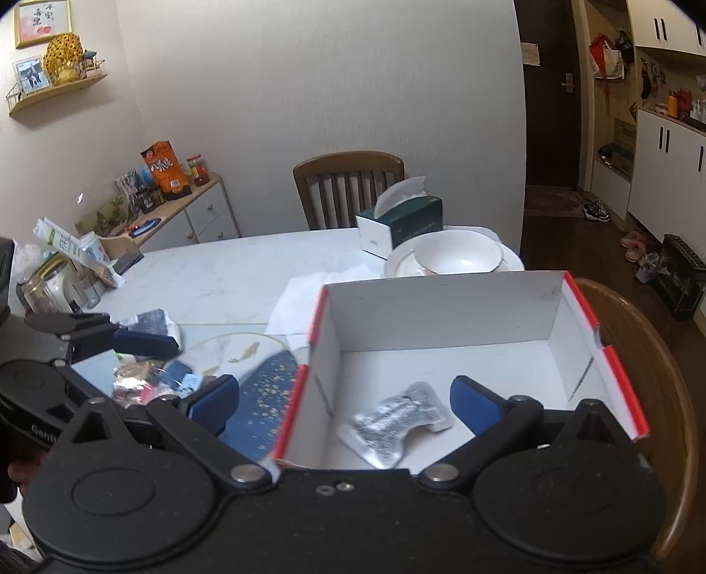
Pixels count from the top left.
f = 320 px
- the round blue mat at x=265, y=398 or the low sideboard at x=189, y=216 in front: The round blue mat.
- true distance the low sideboard at x=189, y=216 to the round blue mat at x=265, y=398: 99.8 centimeters.
- camera depth of the spot at pixel x=514, y=58: 82.6 centimeters.
- estimated depth of the spot at pixel x=114, y=110: 98.6 centimeters.
- distance from the spot at pixel x=264, y=160 to the spot at pixel x=114, y=110: 76.7 centimeters.
- the spot at pixel x=213, y=97/the spot at pixel x=598, y=243 farther from lens: The spot at pixel x=598, y=243.
